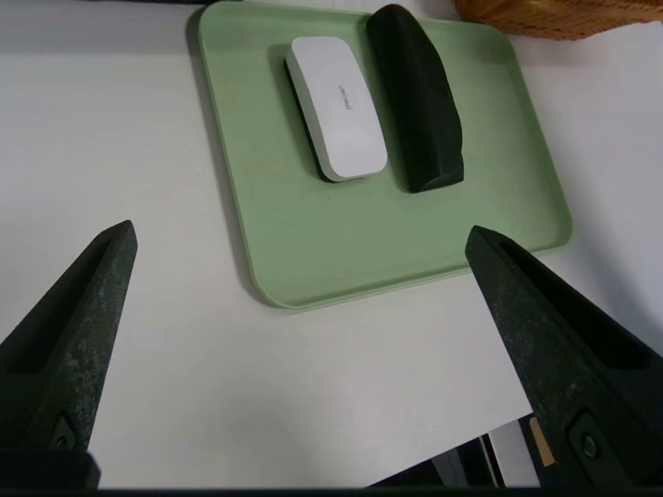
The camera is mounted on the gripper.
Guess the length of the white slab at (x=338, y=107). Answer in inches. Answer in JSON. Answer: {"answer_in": 5.1}
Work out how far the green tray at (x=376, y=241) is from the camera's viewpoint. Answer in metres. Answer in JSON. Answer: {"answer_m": 0.389}
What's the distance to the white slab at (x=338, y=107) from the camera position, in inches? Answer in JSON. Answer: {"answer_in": 14.4}
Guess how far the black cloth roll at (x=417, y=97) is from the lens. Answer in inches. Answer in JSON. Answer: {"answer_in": 15.8}
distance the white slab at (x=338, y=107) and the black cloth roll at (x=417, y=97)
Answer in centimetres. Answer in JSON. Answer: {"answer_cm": 8.7}
